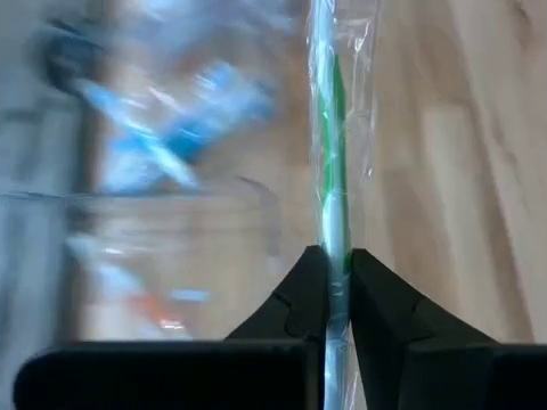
[INFO] nearer the camera, the point at (x=78, y=101) or the point at (x=411, y=283): the point at (x=411, y=283)
[INFO] the point at (x=193, y=105) or the point at (x=378, y=161) farther away: the point at (x=193, y=105)
[INFO] estimated depth of the point at (x=160, y=47): 43.5 centimetres
[INFO] the point at (x=229, y=125) z-depth: 37.5 centimetres
